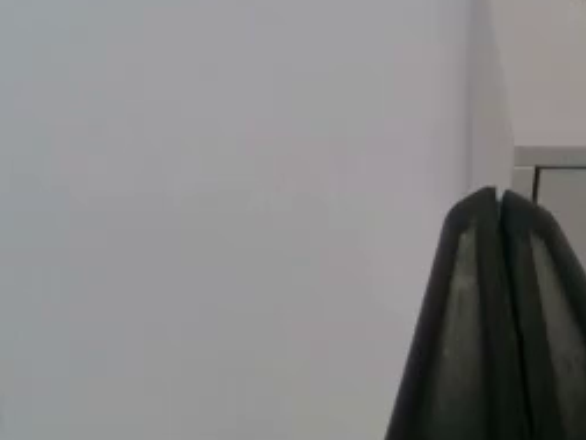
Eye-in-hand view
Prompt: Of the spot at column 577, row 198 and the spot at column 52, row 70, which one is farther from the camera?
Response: spot at column 52, row 70

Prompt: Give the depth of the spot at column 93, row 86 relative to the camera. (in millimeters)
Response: 537

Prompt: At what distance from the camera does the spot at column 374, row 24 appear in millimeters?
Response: 480

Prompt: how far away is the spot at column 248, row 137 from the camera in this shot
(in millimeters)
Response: 542

